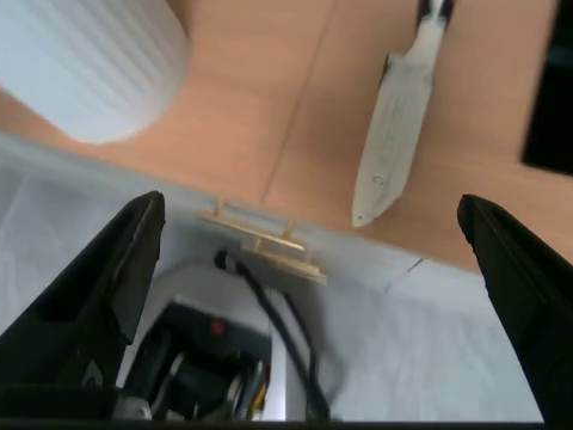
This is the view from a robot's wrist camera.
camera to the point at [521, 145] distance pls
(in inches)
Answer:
Depth: 12.9 in.
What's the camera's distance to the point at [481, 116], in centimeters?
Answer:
It's 33.8 cm away.
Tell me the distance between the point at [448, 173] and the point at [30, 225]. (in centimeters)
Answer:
Roughly 146.6 cm in a straight line.
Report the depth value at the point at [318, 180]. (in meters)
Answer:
I'd say 0.349 m.
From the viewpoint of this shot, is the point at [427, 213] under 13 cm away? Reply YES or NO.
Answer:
NO.
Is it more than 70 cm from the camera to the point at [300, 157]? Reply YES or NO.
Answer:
NO.
